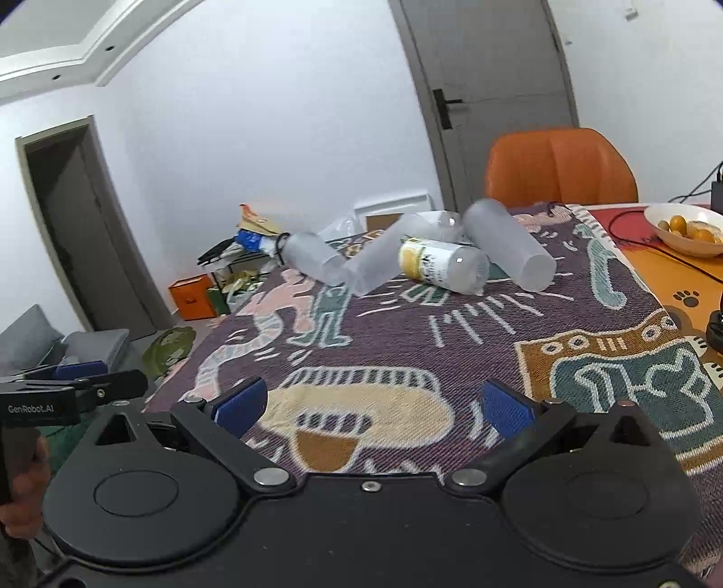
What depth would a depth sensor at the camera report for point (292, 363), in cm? 41.0 cm
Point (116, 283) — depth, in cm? 242.2 cm
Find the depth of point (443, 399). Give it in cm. 29.5 cm
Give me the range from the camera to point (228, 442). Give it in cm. 6.7 cm
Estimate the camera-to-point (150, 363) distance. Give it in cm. 213.6 cm
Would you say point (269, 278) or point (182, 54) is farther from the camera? Point (182, 54)
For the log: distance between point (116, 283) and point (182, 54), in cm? 202.2 cm
